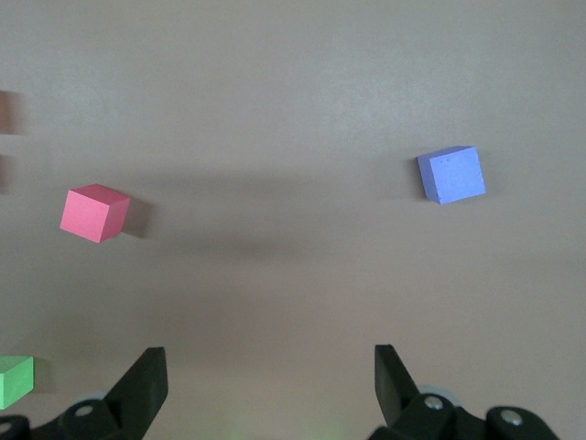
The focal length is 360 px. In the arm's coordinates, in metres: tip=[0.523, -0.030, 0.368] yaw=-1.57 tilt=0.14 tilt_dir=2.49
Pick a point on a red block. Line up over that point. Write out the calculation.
Red block: pixel (94, 214)
Going straight down, the gripper lands at: (306, 205)
Gap right in the image ≈ -0.290 m
Gap up in the image ≈ -0.003 m
Image right, in the arm's axes = (cos(yaw), sin(yaw)) = (cos(-1.57), sin(-1.57)) = (0.001, -1.000)
Image up, in the arm's axes = (-sin(yaw), cos(yaw)) = (1.000, 0.001)
Move = gap right × image right + gap up × image up = -0.290 × (0.001, -1.000) + (-0.003) × (1.000, 0.001) = (-0.003, 0.290) m
New position = tip + move = (0.523, -0.030) + (-0.003, 0.290) = (0.520, 0.260) m
Length of the move = √((-0.003)² + 0.290²) = 0.290 m
Already lined up (within 0.02 m)? 0.290 ≥ 0.02, so no
